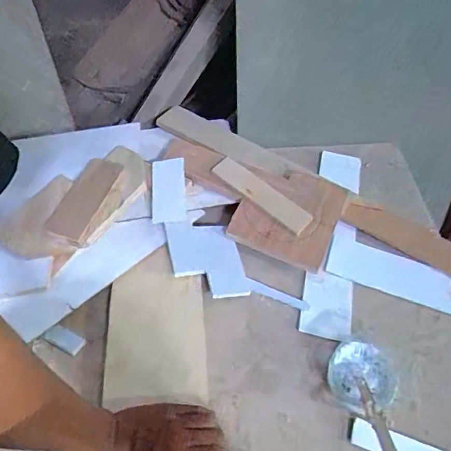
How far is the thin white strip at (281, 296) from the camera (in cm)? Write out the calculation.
Edges: (245, 281), (309, 306)
Actual size: about 9.9 cm
Size in pixels = sqrt((309 - 245)^2 + (306 - 281)^2) = 69 px
Focal length: about 410 px
Distance = focal length * actual size / size in pixels = 410 * 9.9 / 69 = 58.8 cm
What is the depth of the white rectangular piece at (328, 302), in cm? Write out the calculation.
Edges: (325, 272), (325, 338)
Actual size: about 9.4 cm
Size in pixels = 338 - 272 = 66 px
Distance = focal length * actual size / size in pixels = 410 * 9.4 / 66 = 58.4 cm
